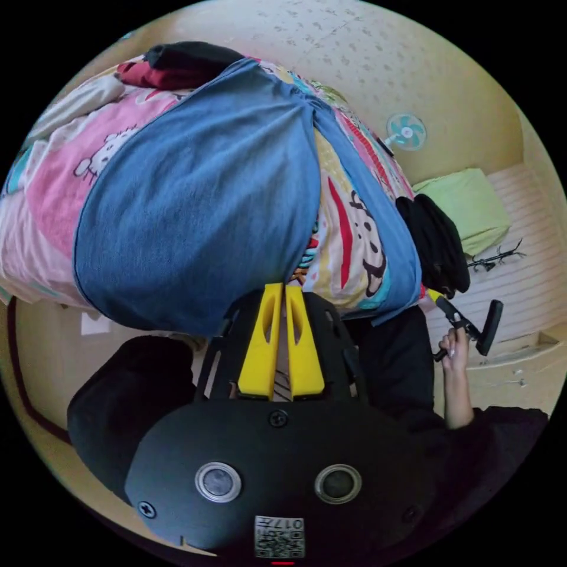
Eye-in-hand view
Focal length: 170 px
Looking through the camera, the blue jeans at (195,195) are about 9 centimeters away.
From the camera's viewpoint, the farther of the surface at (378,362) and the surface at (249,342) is the surface at (378,362).
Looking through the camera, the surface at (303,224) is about 14 centimeters away.
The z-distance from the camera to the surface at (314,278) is 16 centimeters.
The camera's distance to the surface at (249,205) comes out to 12 centimeters.
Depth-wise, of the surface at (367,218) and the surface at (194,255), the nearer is the surface at (194,255).
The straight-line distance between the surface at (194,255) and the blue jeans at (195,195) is 4 centimeters.
